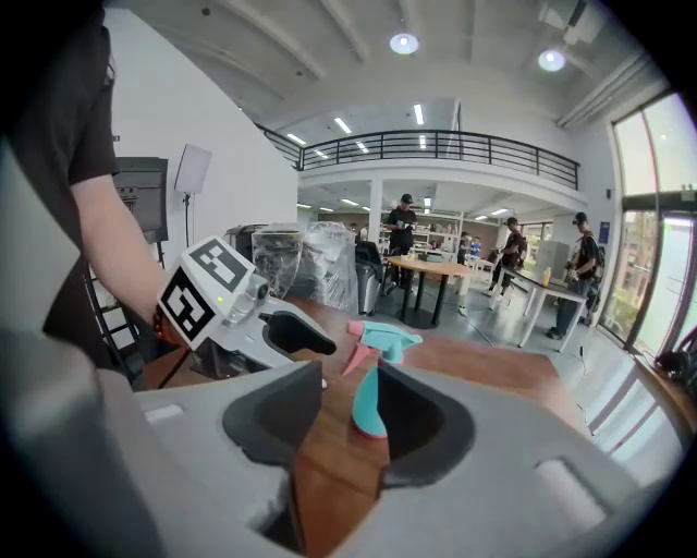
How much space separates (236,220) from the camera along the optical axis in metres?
1.616

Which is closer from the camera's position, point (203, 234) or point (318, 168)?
point (203, 234)

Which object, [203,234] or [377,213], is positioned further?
[377,213]

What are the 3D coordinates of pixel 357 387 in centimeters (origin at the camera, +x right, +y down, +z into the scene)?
(1.5, 21.6, 29.4)

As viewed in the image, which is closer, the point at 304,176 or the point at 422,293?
the point at 422,293

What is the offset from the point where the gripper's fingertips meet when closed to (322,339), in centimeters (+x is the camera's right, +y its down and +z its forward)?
(-3.2, 3.2, 11.7)

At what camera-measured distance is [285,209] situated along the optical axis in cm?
234.7

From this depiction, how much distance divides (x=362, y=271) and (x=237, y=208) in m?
1.591

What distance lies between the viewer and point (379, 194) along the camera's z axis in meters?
3.428

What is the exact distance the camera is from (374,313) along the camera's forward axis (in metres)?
1.996

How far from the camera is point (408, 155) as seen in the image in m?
3.185

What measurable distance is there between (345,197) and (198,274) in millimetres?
5606

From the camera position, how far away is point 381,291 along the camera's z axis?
2.173 m

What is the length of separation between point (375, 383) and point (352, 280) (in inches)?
41.07

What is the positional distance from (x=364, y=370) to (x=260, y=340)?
0.266 metres

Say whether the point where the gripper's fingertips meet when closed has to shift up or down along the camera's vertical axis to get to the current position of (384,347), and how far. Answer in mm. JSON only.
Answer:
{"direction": "down", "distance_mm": 29}

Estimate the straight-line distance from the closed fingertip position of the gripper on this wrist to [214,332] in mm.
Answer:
111

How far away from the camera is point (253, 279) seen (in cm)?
17.2

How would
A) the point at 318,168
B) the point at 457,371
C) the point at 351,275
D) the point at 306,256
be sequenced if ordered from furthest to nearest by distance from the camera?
the point at 318,168 > the point at 351,275 > the point at 306,256 > the point at 457,371

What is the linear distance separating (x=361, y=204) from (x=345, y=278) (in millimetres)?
4658

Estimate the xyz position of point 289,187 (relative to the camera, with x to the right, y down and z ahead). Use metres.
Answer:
(-0.965, -1.444, 2.328)

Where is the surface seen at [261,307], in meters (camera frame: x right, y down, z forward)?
(-0.106, 0.035, 0.184)

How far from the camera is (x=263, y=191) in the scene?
1.879 metres

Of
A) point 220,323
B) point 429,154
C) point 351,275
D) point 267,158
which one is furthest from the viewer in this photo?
point 429,154

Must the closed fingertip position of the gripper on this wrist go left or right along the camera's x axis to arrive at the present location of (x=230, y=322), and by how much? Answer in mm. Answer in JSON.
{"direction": "left", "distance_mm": 103}

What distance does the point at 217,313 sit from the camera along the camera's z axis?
0.106m

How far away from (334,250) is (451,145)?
156.35 inches
